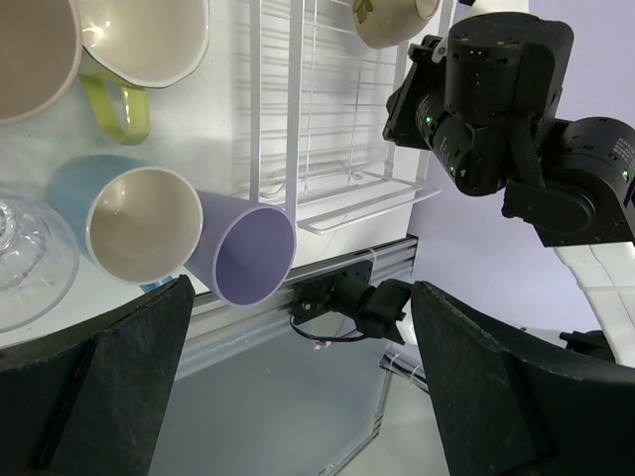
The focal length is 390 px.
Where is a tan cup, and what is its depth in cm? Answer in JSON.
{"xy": [387, 24], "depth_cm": 41.9}
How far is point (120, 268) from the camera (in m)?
0.26
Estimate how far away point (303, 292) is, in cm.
57.6
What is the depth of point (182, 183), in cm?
27.3
